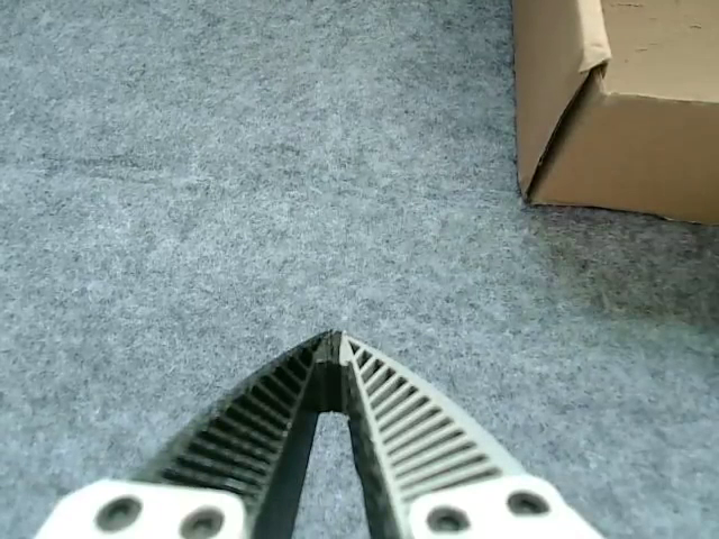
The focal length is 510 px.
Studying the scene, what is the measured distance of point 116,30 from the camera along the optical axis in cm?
22.8

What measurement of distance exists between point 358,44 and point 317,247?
3.92 inches

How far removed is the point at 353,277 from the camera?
6.90 inches

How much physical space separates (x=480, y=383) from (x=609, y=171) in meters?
0.078

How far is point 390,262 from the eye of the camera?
0.177 meters

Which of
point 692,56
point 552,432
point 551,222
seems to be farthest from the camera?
point 692,56

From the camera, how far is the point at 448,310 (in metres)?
0.169

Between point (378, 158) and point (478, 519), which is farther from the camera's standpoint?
point (378, 158)

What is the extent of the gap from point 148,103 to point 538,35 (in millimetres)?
154

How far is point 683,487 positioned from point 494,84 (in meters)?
0.158

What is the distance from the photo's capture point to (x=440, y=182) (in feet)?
0.627

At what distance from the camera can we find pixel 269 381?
107 millimetres

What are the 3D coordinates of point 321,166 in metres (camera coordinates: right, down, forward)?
(-0.014, -0.040, 0.195)

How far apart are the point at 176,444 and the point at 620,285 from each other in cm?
14.9

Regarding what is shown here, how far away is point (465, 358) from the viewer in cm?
16.3

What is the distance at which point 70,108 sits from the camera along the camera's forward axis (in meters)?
0.211

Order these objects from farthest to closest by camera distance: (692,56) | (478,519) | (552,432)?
(692,56) → (552,432) → (478,519)

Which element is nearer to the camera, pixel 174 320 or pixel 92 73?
pixel 174 320

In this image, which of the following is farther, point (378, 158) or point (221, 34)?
point (221, 34)

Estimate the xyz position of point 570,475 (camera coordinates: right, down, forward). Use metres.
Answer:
(0.062, 0.061, 0.150)

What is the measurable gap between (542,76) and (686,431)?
12.0cm

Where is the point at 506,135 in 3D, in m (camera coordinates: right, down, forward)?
(0.058, -0.053, 0.199)

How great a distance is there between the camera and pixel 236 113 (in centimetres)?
20.7
